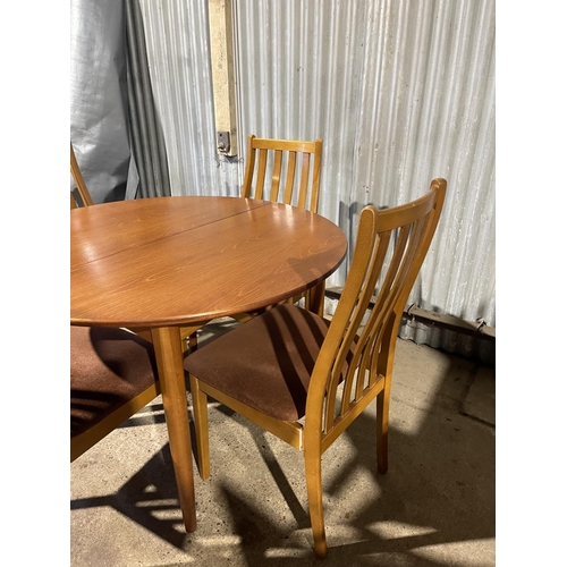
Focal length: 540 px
### Report the point-to-point distance between the chair seat cushion seen at [264, 361] and the table leg seen at [177, 415]. No need to be exact.
0.3 meters

### Before the grasp: does the table leg seen at [177, 415] fit within a 0.1 meters grip aperture? Write 1 for yes and 0 for no.
1

